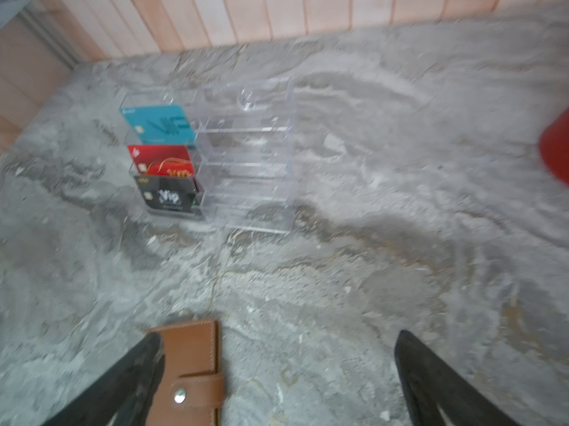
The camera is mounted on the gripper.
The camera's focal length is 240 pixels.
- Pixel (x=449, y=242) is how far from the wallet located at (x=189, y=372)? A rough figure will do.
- 10 inches
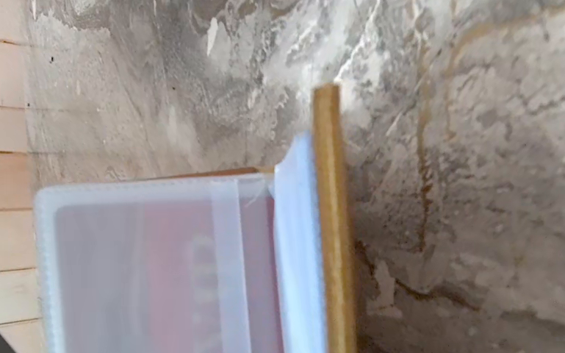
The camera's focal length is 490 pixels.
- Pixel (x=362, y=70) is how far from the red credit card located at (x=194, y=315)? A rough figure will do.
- 3 inches
